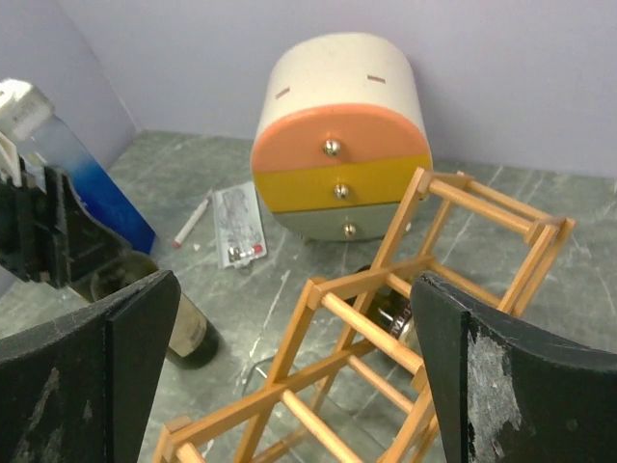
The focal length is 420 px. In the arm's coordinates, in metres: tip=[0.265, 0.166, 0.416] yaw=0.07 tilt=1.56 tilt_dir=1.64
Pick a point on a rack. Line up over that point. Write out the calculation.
Rack: at (545, 231)
Going straight down, the gripper lands: below the picture
Gap right in the picture ~ 0.159 m
Gap up in the picture ~ 0.127 m
Picture right, in the arm's axes = (cos(yaw), sin(yaw)) = (cos(0.07), sin(0.07)) = (0.998, 0.070)
Picture up, in the arm's axes = (-sin(yaw), cos(yaw)) = (-0.070, 0.998)
Move = gap right * picture right + gap up * picture up = 0.159 * (0.998, 0.070) + 0.127 * (-0.070, 0.998) = (0.150, 0.138) m
Goal = tip + move = (0.265, 0.166) + (0.150, 0.138) = (0.415, 0.304) m
Length of the move = sqrt(0.150**2 + 0.138**2) = 0.204 m
Lined up before the move (within 0.02 m)? 0.204 >= 0.02, so no
